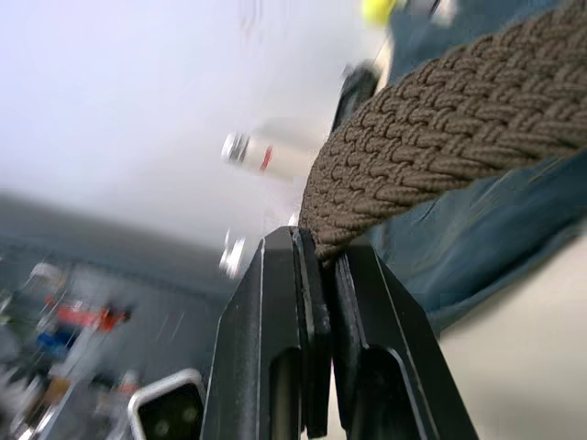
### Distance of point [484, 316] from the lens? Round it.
18 centimetres

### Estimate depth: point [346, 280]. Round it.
7 centimetres

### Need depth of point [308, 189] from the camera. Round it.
9 centimetres

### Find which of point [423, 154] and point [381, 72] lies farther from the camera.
point [381, 72]

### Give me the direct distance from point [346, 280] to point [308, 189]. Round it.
3 centimetres

